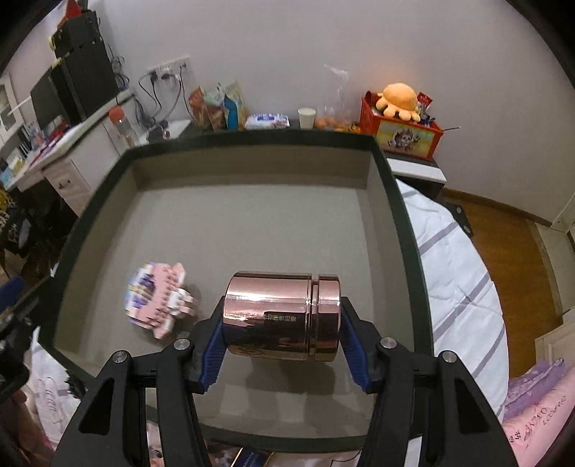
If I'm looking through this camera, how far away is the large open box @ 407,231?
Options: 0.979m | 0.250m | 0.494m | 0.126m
0.126m
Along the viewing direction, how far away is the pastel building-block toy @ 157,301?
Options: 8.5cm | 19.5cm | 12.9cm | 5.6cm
12.9cm
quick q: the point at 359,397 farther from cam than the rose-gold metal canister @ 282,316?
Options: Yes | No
Yes
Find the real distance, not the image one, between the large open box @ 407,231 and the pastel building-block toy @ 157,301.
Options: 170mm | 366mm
170mm
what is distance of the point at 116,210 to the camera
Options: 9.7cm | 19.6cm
19.6cm
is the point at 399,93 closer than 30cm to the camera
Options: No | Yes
No
